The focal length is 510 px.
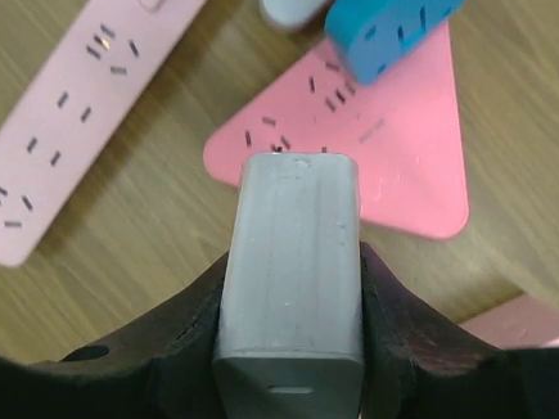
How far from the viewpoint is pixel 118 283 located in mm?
303

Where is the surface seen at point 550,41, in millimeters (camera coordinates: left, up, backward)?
(-149, 92, -263)

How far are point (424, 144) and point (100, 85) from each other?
6.50 inches

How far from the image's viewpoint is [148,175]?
0.296 m

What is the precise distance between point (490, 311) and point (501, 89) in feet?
0.406

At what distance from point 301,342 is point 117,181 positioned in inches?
8.94

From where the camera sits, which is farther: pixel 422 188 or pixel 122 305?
pixel 122 305

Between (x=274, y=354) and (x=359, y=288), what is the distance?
0.024m

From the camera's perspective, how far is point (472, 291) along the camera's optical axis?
0.279 metres

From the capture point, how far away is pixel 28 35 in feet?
0.975

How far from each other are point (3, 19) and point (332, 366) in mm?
297

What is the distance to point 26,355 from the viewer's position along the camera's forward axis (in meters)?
0.313

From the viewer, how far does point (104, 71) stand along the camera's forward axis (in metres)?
0.261

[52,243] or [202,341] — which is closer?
[202,341]

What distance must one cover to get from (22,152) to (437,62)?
21.3cm

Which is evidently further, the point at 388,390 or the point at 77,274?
the point at 77,274

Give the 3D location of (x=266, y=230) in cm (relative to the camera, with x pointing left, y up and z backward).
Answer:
(0.3, -0.5, -11.5)

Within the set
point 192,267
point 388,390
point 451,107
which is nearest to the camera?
point 388,390

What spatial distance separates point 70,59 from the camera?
0.257 m

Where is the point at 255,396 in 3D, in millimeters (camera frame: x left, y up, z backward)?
(5, -38, -105)

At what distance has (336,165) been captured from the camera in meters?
0.126

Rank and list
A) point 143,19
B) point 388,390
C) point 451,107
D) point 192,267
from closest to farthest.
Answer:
point 388,390, point 451,107, point 143,19, point 192,267

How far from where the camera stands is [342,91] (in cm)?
24.7
